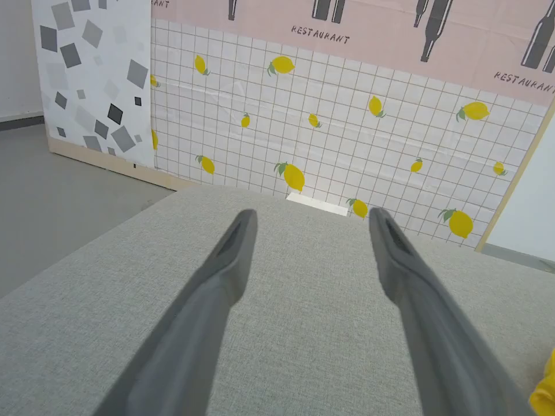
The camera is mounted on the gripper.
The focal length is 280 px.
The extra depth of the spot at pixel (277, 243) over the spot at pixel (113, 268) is 2.5 inches.
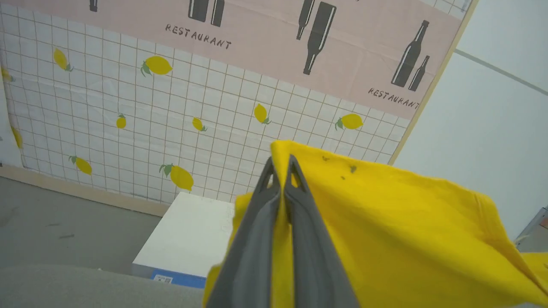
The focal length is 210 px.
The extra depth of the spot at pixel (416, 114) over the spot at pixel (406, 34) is 3.6 inches.
